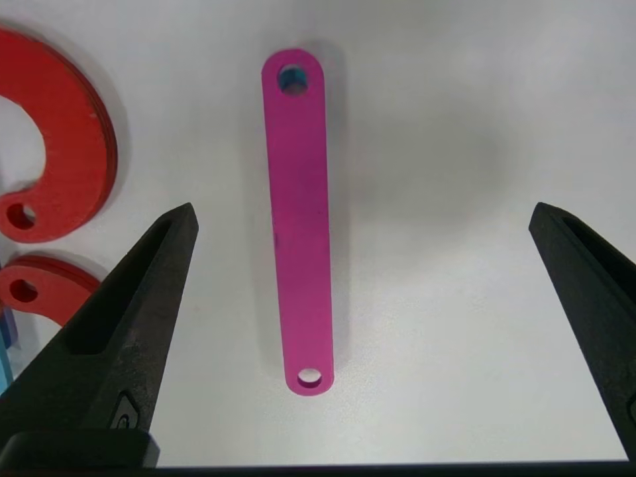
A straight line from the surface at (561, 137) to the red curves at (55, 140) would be 17.5 centimeters long.
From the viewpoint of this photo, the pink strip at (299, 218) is 15.2 centimeters away.
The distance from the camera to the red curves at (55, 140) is 14.2 centimeters.
